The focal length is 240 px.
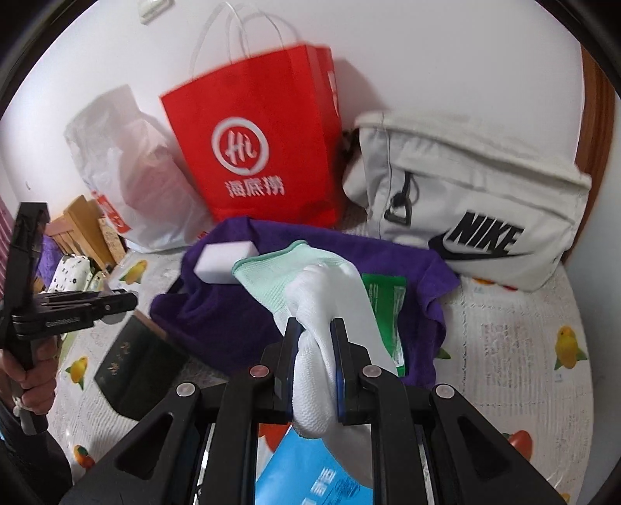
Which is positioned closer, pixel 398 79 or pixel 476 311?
pixel 476 311

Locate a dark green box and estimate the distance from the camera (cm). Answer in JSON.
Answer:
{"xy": [140, 369], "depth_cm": 18.6}

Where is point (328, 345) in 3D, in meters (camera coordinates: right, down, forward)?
(0.006, 0.034, 0.096)

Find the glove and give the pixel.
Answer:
(311, 280)

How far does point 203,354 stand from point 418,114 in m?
0.35

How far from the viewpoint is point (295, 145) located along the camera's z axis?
26.7cm

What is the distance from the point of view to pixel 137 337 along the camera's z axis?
0.21m

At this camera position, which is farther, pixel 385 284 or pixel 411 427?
pixel 385 284

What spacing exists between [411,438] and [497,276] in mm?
289

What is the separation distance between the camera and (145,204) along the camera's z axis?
0.31 metres

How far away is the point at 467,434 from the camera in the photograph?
0.148ft

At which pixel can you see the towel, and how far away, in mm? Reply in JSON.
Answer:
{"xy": [217, 311], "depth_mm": 289}

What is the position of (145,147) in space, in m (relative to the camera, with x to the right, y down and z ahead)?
(-0.282, -0.195, 0.287)

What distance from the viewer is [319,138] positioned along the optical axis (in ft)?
0.84

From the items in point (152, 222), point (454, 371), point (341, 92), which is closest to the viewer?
point (454, 371)

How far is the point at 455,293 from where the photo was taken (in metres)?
0.26

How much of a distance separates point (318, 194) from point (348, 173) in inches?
1.96

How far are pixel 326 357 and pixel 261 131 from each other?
0.27 meters

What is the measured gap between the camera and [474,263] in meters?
0.24

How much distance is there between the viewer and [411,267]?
27.4cm
